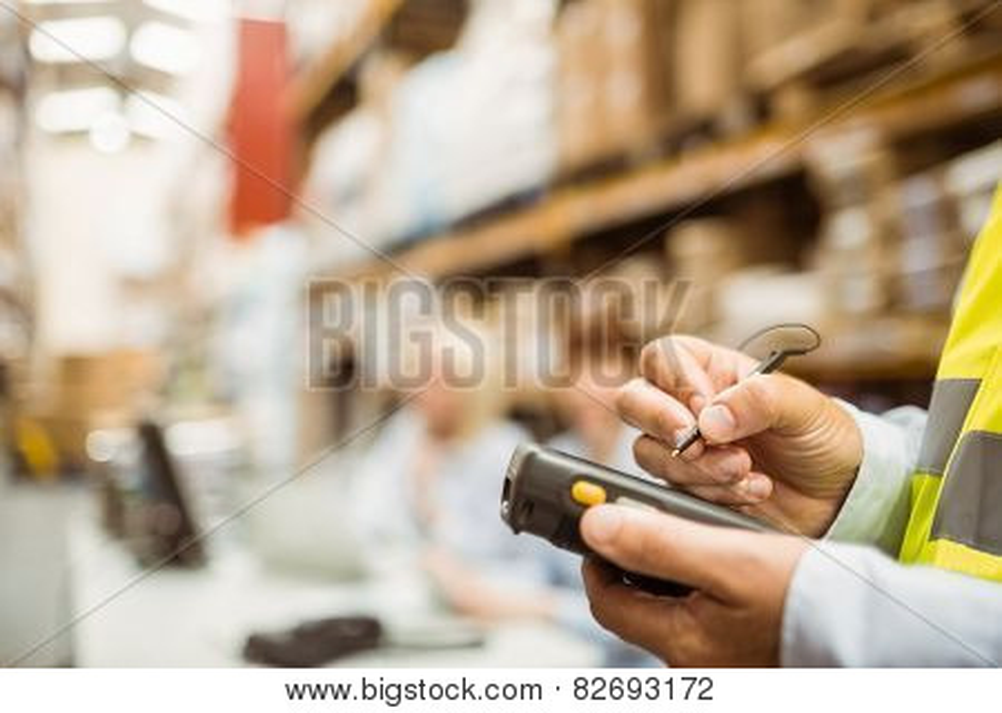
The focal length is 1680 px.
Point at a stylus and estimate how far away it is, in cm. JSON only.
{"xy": [753, 373], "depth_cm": 95.1}
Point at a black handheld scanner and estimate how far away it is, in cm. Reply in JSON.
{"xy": [584, 486], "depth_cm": 86.3}
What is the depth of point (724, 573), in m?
0.844
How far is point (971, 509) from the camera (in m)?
0.950
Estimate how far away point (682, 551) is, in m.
0.849
